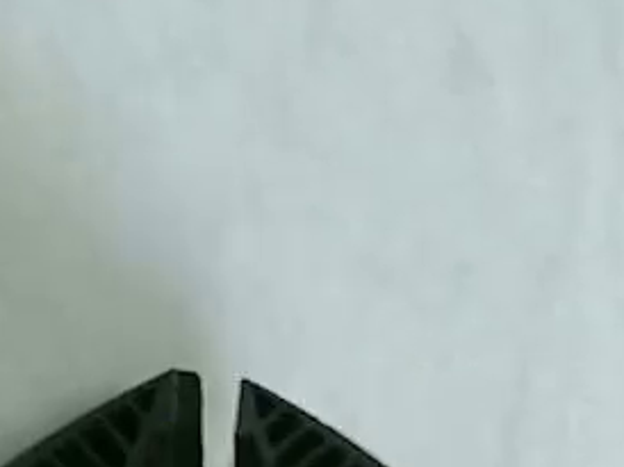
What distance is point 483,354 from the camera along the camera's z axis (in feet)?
0.452

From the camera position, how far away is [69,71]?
4.98 inches

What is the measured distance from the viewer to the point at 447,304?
0.137 m

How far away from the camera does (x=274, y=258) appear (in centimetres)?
13.2

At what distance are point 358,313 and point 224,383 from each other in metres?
0.020

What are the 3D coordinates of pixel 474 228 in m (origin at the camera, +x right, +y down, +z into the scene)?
(0.021, -0.001, 0.136)

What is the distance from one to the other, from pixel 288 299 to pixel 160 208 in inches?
0.80

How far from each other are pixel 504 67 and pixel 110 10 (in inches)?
2.01

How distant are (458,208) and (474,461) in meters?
0.034

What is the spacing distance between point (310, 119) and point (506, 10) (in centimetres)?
2.9

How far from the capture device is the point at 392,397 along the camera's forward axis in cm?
13.6

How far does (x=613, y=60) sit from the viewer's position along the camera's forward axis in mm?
138

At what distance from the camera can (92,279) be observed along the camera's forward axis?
129 millimetres

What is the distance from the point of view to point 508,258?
138 mm

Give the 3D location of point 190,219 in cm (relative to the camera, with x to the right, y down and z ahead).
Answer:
(-1.6, -0.2, 13.0)

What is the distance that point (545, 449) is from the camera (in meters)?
0.140

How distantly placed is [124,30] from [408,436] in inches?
2.53

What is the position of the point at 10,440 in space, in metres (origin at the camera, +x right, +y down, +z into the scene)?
(-0.038, 0.026, 0.128)
